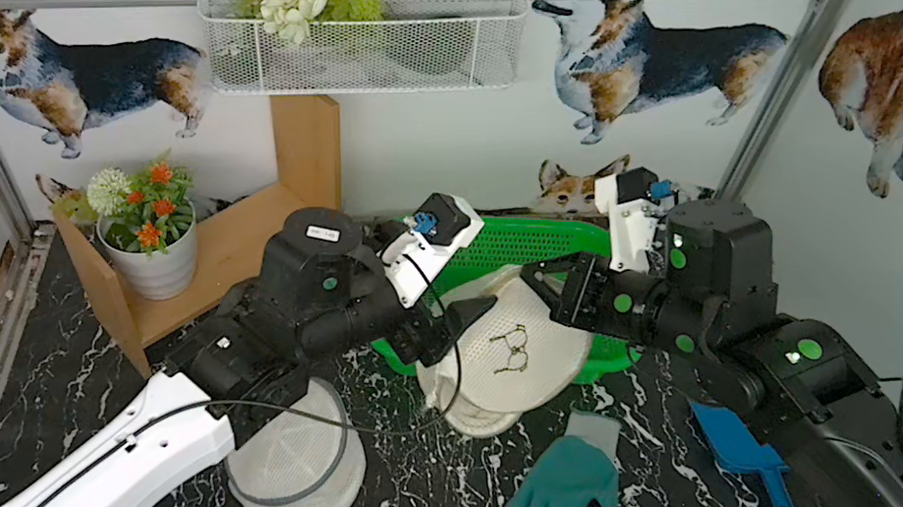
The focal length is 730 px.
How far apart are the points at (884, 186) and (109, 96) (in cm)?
105.1
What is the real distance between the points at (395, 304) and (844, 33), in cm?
81.2
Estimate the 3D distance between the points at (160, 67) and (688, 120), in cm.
80.4
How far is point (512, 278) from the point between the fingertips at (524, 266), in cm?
2.0
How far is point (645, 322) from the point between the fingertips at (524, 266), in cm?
14.6
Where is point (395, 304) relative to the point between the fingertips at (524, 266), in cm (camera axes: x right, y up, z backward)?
-13.4, -3.3, 12.0
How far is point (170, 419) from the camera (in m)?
0.483
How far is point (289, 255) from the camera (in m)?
0.497
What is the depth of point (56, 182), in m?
1.206
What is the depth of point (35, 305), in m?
1.138
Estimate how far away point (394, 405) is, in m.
1.012
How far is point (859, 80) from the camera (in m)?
0.955
